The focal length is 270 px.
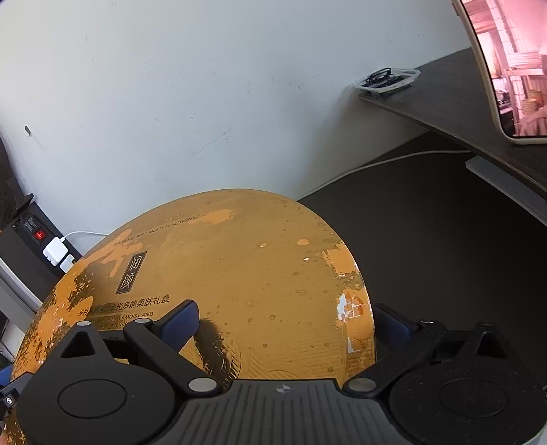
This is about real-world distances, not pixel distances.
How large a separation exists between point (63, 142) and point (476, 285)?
2.421ft

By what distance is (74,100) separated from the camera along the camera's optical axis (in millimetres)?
404

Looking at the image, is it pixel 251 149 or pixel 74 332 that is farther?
pixel 251 149

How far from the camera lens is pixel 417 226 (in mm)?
320

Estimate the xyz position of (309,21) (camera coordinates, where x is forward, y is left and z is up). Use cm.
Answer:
(37.3, -5.7, 34.5)

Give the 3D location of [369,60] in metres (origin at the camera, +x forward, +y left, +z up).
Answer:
(0.409, -0.167, 0.293)

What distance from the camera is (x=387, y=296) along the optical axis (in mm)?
275

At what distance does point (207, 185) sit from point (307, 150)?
20.5 centimetres

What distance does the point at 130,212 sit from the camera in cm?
54.8

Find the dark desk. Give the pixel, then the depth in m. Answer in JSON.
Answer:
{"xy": [446, 103], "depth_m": 0.247}

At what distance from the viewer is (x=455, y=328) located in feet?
0.653

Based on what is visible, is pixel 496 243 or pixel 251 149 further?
pixel 251 149

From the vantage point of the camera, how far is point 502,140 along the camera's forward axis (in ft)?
0.508

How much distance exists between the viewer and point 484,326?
7.1 cm

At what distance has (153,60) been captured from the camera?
0.392 meters

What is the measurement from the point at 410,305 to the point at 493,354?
0.206m

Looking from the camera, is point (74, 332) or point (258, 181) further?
point (258, 181)

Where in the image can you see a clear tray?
[387, 79]

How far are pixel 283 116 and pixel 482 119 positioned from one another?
1.116ft
